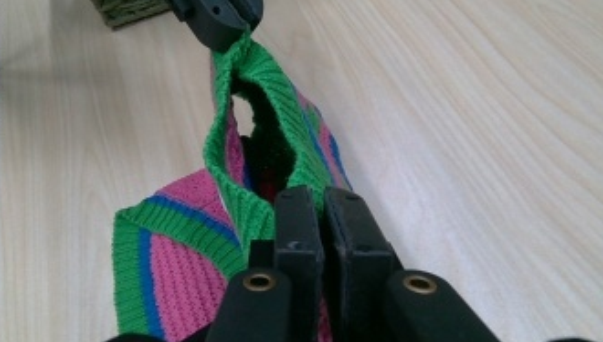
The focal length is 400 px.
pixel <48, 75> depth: 0.331 metres
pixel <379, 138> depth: 0.264 metres
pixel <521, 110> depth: 0.265 metres
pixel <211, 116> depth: 0.288 metres
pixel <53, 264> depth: 0.236 metres
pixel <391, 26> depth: 0.318 metres
